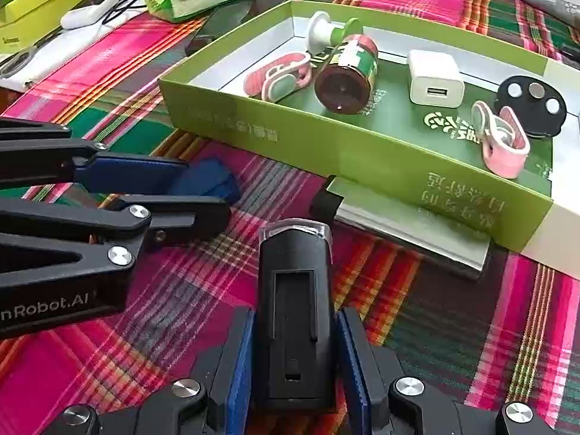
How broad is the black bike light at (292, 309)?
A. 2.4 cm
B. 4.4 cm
A.
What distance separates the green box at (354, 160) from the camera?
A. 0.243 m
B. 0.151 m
B.
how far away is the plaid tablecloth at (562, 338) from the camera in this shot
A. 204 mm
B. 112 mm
B.
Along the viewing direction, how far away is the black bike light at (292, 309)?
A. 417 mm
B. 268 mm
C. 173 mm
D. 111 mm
D.
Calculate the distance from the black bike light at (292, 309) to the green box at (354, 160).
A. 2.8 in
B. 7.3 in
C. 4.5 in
A.
